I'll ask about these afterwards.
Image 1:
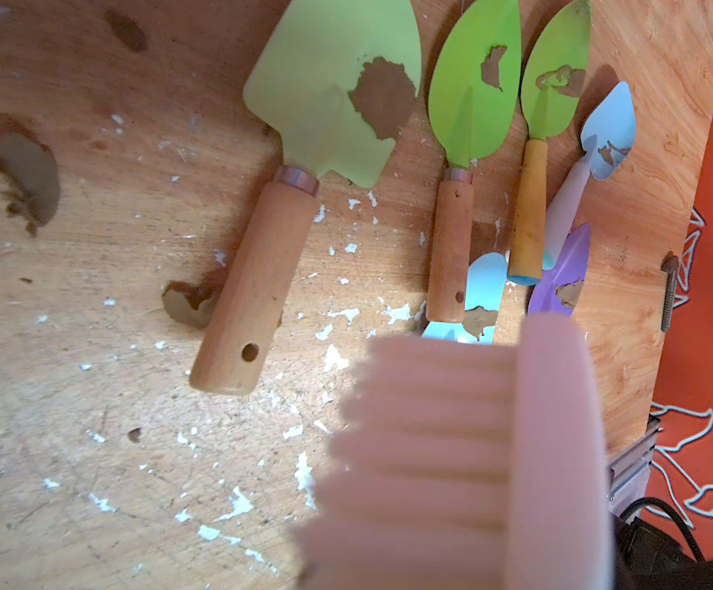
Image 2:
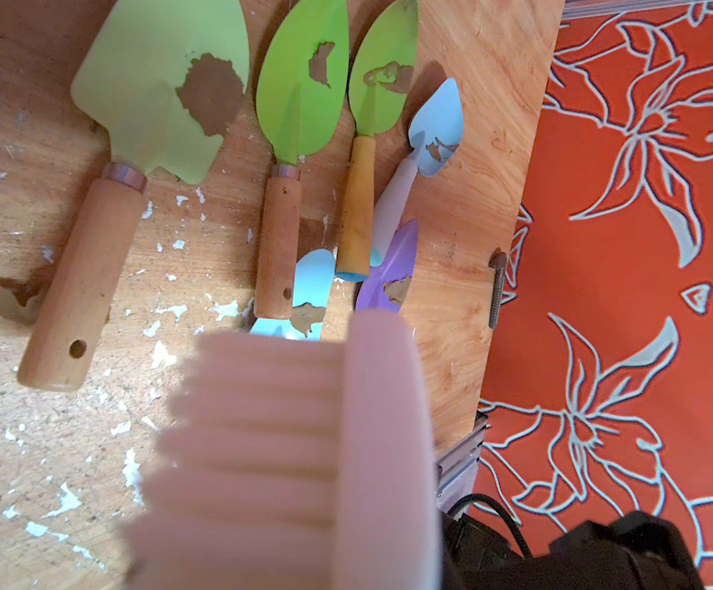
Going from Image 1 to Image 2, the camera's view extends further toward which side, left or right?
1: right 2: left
1
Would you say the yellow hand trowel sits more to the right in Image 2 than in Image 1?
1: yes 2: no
2
